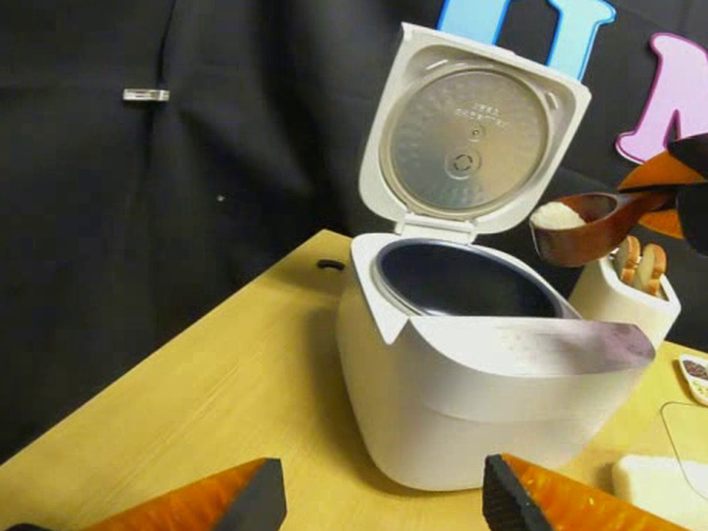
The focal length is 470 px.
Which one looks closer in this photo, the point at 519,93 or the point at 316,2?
the point at 519,93

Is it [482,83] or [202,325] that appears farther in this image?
[202,325]

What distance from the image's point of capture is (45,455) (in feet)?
0.93

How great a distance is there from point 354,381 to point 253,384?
0.358ft

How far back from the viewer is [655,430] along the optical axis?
475mm

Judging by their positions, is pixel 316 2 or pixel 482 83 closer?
pixel 482 83

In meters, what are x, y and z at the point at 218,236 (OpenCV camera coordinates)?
(-0.294, -0.069, 0.957)

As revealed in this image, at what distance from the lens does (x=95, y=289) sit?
32.87 inches

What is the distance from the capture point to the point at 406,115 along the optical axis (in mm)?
441

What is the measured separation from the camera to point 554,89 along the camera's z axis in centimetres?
43.4

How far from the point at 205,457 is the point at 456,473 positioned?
206 mm

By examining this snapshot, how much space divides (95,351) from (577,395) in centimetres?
94.5

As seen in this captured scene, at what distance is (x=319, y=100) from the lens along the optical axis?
0.79m

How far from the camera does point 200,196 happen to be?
907 mm

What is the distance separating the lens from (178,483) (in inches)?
12.07

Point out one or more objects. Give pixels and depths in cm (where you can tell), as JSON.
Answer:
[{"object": "white toaster", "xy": [641, 285], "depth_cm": 54.0}, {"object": "wooden spoon", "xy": [584, 228]}, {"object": "white rice cooker", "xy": [462, 385], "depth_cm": 27.3}]

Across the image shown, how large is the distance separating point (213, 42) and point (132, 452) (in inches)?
32.07

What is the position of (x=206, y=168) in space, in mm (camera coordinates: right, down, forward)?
(-304, -224, 884)
